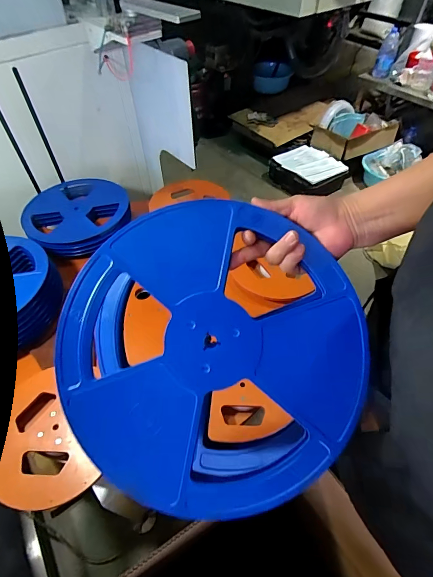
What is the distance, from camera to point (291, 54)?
238.1cm

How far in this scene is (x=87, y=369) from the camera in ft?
1.158

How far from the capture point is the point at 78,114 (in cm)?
109.0

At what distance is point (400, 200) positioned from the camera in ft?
1.130

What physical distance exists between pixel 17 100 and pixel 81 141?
0.727 feet

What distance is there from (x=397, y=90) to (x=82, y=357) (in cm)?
255.7

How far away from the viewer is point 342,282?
0.362 metres

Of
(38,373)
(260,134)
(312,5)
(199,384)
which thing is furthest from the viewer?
(260,134)

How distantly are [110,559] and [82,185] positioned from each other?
44.72 inches

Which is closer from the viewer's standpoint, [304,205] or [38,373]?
[304,205]

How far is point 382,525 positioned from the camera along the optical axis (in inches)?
16.46

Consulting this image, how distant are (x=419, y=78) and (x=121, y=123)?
6.246ft

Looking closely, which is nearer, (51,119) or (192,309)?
(192,309)

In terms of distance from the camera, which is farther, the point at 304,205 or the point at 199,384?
the point at 304,205

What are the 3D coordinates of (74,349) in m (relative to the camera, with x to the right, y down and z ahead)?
(-0.151, 0.065, 0.354)

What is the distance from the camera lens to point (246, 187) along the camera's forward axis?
2.210m

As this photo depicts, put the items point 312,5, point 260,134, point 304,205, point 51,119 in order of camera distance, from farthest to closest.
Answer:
point 260,134 → point 312,5 → point 51,119 → point 304,205

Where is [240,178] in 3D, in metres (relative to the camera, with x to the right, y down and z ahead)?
(0.158, -0.729, 2.195)

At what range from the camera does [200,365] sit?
0.343 meters

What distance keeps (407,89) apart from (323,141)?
0.630 meters

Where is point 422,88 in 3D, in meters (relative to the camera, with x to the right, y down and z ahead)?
(1.265, -1.230, 2.029)

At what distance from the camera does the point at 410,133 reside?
204.3cm

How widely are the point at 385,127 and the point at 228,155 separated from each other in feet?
3.524
